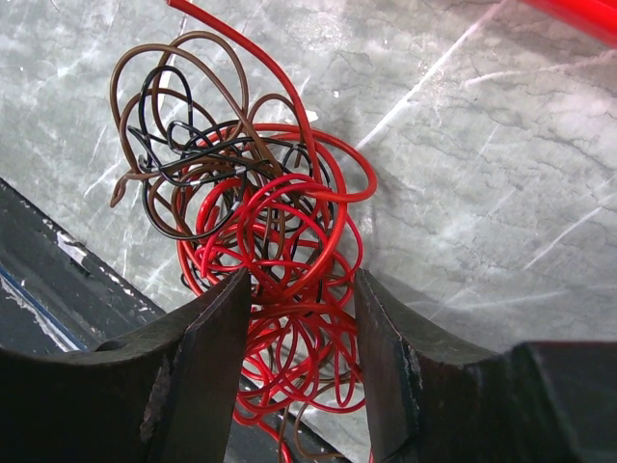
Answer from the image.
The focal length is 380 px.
Q1. Work out how far left or right the red tray at pixel column 594, row 16 is from the claw.
A1. Right by 7.7 centimetres

Q2. What forward advance puts the fingertips level with the red tray at pixel column 594, row 16?
A2. 2.3 centimetres

